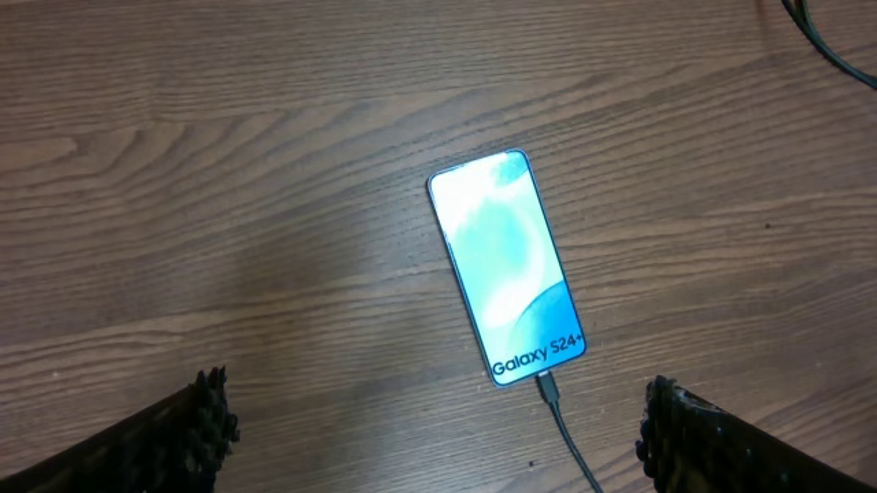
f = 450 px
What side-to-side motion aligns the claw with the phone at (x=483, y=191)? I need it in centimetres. 3.1 centimetres to the right
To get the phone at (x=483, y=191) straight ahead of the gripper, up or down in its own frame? down
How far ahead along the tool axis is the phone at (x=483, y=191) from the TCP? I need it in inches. 9.0 inches
